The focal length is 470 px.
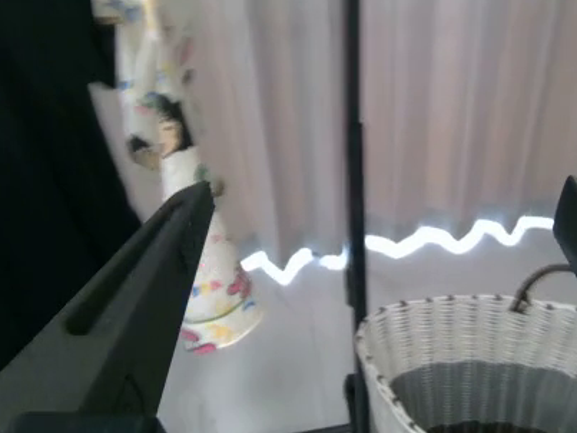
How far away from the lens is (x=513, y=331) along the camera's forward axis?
73.0 cm

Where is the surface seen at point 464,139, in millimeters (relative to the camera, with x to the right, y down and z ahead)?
(519, -227, 1300)

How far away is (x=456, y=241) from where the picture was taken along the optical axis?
1.509 meters

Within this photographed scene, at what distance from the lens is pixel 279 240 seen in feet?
4.854

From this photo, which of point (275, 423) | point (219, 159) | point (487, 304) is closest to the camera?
point (487, 304)

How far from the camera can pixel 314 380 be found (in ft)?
3.796

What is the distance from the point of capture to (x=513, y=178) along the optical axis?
54.82 inches

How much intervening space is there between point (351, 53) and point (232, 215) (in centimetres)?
95.3

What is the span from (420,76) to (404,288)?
0.619m

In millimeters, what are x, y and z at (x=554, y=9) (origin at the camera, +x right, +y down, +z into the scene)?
(687, -536, 1091)

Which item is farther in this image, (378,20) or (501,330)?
(378,20)

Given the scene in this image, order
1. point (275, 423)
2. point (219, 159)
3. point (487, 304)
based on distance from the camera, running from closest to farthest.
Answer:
point (487, 304) < point (275, 423) < point (219, 159)

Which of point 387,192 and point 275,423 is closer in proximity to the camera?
point 275,423

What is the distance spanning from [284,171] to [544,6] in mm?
821

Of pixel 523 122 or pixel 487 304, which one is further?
pixel 523 122

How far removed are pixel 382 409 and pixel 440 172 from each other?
3.009ft

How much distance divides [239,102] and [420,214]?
665 millimetres

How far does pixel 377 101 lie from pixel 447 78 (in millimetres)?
199

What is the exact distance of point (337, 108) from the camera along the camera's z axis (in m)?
1.237

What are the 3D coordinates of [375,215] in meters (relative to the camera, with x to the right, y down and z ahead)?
(0.283, -0.005, 1.462)

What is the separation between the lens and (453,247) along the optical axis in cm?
149.3

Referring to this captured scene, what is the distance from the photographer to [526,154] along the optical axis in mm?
1341

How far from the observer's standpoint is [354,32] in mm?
516
